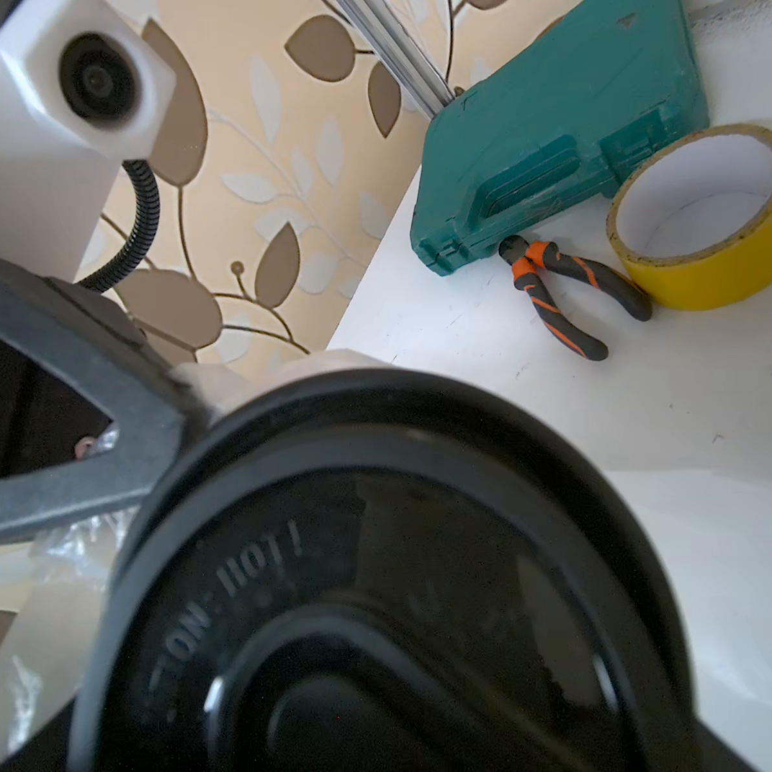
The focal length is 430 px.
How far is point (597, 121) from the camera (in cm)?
31.6
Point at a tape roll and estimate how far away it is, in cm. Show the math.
Pixel: (713, 268)
Edge pixels: (674, 143), (750, 296)
Span in pixels = √((750 − 674)² + (296 − 143)²) = 171 px
Actual span ≈ 10.0 cm
Distance from the camera = focal length × actual span / span in pixels = 430 × 10.0 / 171 = 25.1 cm
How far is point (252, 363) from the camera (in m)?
0.62
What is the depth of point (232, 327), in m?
0.59
